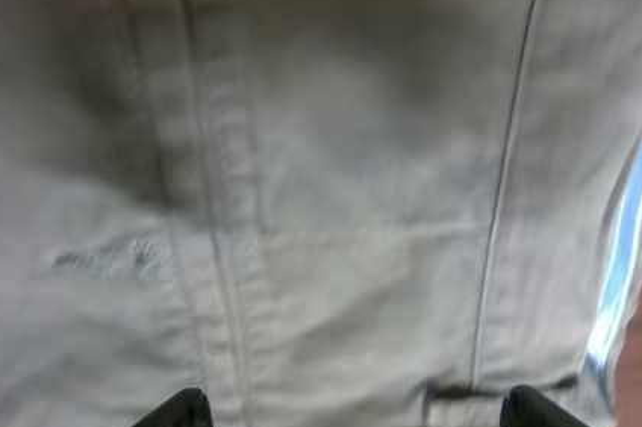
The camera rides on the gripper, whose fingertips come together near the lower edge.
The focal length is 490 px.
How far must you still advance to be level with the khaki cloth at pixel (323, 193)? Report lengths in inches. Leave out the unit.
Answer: 2.5
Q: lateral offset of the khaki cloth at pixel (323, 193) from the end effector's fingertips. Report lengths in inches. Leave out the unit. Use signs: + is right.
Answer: -0.4
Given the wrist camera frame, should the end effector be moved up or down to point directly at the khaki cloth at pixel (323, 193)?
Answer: up
